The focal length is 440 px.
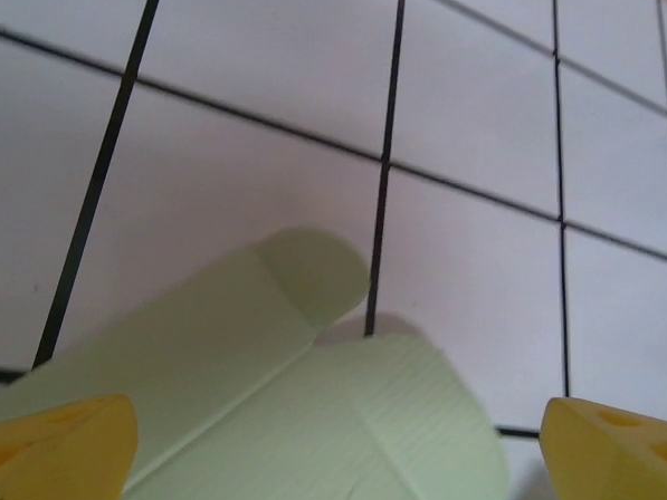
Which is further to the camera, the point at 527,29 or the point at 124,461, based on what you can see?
the point at 527,29

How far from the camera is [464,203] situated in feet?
0.64

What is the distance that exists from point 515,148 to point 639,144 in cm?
10.2

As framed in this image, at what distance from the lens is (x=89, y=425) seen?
0.08 metres

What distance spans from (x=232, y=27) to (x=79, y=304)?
0.380 feet

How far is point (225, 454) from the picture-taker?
0.13 meters

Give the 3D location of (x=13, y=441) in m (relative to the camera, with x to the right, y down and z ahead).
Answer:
(-0.052, 0.031, 0.070)

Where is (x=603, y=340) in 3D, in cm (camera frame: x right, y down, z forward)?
(13.0, 4.4, 21.0)

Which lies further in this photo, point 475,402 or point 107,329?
point 475,402

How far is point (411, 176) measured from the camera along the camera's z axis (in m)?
0.19

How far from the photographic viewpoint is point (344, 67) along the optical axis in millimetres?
187

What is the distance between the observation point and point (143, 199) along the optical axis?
142mm

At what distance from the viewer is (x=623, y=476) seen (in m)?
0.07

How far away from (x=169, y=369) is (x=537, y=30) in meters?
0.26

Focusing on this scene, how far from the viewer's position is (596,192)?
23.4cm

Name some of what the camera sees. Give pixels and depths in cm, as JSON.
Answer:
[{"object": "paper box", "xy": [312, 434], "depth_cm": 14.5}]

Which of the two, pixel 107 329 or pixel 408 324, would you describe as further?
pixel 408 324

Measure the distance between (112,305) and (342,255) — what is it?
0.259 feet
